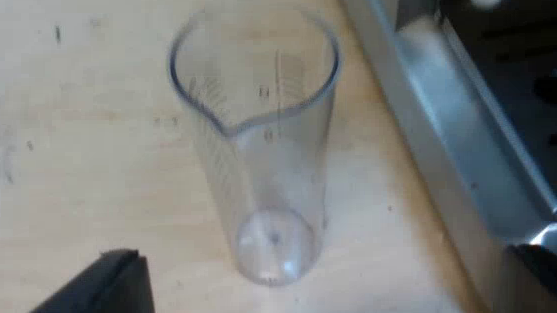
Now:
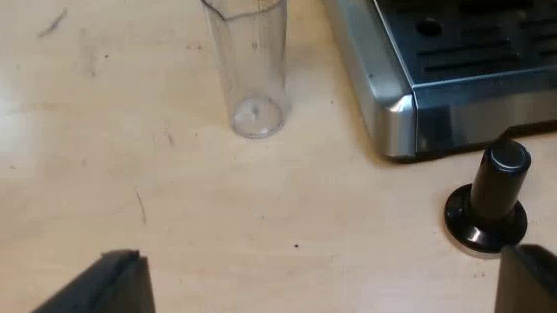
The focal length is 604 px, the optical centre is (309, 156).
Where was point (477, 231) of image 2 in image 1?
out of view
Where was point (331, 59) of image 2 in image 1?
[379, 127]
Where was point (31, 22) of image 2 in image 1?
out of view
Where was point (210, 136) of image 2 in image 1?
[201, 284]
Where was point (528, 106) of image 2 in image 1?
out of view
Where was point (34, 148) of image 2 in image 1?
out of view
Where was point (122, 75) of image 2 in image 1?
[54, 177]
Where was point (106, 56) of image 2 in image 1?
[29, 144]
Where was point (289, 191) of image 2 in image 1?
out of view
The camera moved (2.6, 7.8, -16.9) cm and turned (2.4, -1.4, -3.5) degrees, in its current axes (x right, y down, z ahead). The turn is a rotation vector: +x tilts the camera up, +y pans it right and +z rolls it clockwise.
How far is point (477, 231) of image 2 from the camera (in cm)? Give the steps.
In image 1: out of view, so can't triangulate
Depth by eye ≈ 36.5 cm
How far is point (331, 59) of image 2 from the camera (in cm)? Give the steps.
In image 1: (379, 127)
Lens distortion: small
Corrected for the turn = (379, 127) rotated by (-2.4, 1.4, 3.5) degrees = (395, 157)
Disparity in y = 157 − 59 = 98 px
Pixels from centre = 157 − 156 = 1 px
Depth = (focal length × move down − pixels from centre × move ahead) ÷ disparity = (604 × 7.8 − 1 × (-16.9)) ÷ 98 = (4711.2 − (-16.9)) ÷ 98 = 4728.1 ÷ 98 = 48.2 cm
